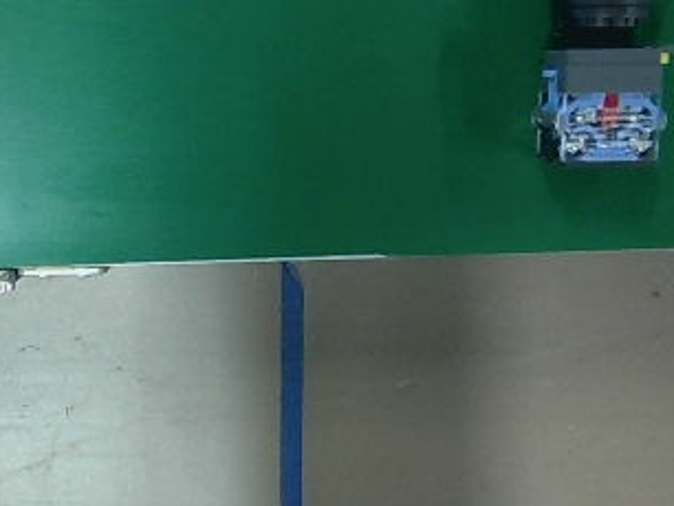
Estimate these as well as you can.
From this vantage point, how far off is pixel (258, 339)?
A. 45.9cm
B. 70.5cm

A

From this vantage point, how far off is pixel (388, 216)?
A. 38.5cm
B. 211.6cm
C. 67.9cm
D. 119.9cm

A

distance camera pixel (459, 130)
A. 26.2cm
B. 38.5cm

B

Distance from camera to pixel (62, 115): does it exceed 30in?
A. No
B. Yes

A

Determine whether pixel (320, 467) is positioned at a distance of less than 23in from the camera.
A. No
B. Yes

B

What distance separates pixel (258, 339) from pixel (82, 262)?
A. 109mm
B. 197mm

A

